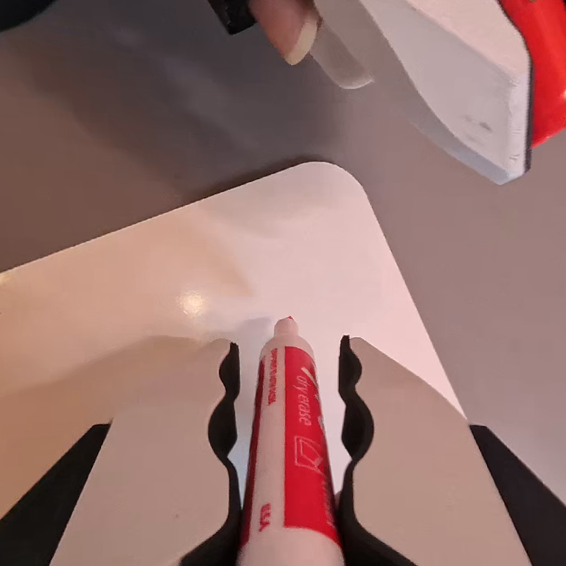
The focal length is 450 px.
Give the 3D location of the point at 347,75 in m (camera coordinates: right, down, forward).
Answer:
(0.017, -0.052, 0.130)

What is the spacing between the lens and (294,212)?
0.190 meters

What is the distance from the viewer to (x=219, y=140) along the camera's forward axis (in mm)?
196

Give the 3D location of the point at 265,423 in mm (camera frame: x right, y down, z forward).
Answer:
(-4, 30, 92)

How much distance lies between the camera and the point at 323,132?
203 millimetres

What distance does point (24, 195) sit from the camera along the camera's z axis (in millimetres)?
181

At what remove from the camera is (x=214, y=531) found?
64 mm

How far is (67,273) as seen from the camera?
17.3 cm

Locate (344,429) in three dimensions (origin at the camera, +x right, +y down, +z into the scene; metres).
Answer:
(0.015, 0.036, 0.103)

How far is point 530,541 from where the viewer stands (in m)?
0.062

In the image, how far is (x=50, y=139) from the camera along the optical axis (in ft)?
0.621

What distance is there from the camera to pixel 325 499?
7.2 cm
